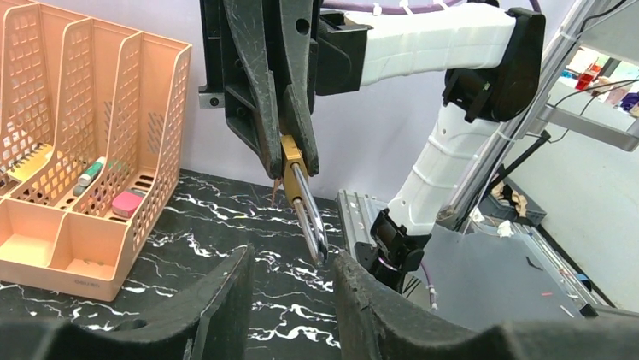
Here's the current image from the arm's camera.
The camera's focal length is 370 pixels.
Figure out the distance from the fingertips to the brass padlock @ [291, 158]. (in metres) 0.055 m.
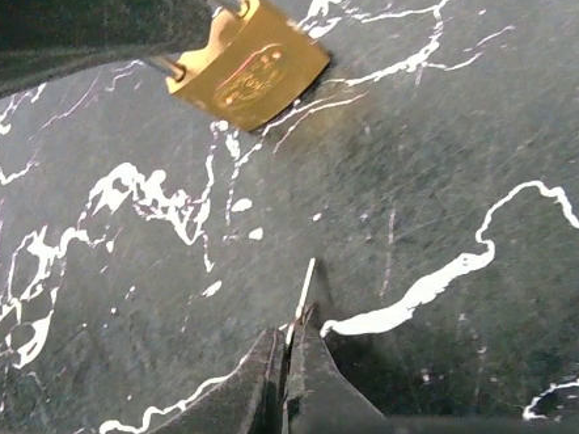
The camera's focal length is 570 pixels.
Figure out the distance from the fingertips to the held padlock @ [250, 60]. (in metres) 0.077 m.
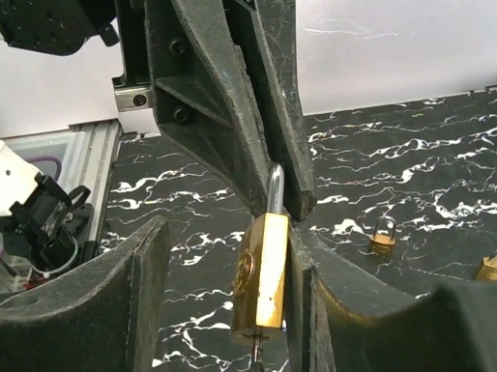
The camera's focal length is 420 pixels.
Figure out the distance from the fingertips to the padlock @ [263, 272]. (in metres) 0.039 m.
